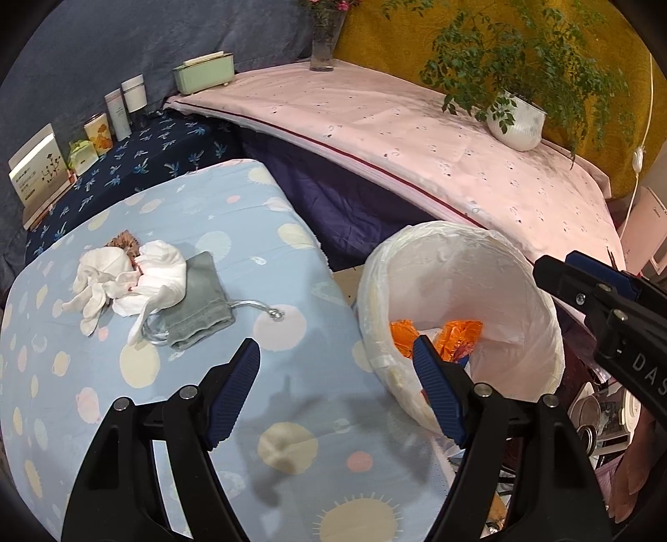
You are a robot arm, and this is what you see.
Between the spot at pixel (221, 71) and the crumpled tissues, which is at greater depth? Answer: spot at pixel (221, 71)
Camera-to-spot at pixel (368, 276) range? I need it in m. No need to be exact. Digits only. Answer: 0.24
